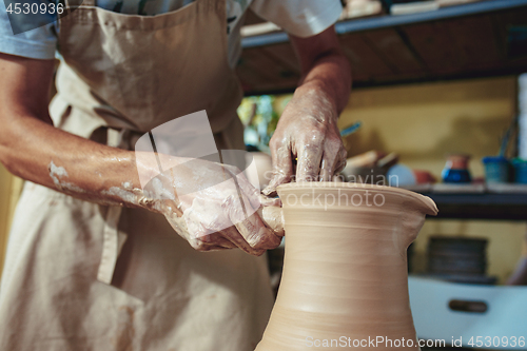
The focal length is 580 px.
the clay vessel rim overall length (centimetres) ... 18.6
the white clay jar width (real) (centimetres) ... 19.4
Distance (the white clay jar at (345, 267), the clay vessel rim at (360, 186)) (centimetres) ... 9.7
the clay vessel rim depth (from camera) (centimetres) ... 62.8
